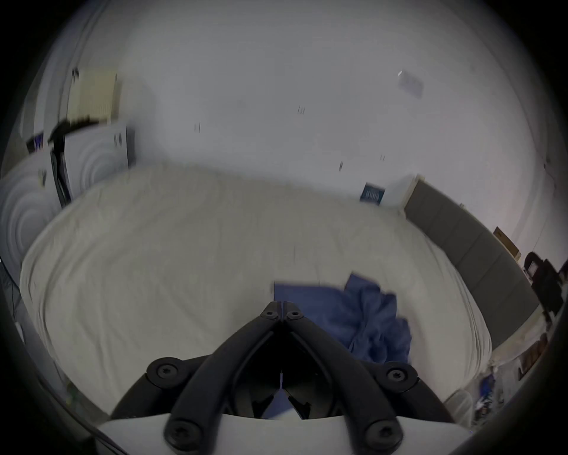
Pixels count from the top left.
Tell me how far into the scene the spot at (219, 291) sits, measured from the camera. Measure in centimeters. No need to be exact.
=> 32 cm
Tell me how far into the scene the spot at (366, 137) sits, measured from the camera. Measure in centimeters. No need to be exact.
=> 89 cm
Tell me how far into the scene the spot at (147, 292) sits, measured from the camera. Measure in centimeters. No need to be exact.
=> 26 cm
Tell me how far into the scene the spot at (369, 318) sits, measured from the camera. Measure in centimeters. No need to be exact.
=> 31 cm
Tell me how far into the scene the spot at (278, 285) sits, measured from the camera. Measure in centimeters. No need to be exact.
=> 37 cm
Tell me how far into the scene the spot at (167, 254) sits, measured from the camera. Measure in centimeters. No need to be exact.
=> 35 cm
